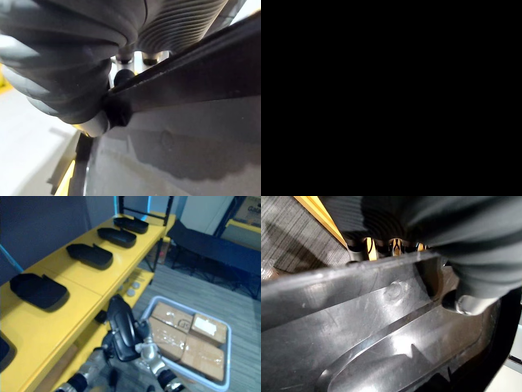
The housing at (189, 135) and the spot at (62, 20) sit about 7.5 centimeters from each other.
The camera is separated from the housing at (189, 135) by 6.9 centimeters.
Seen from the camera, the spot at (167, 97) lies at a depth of 7.1 centimeters.
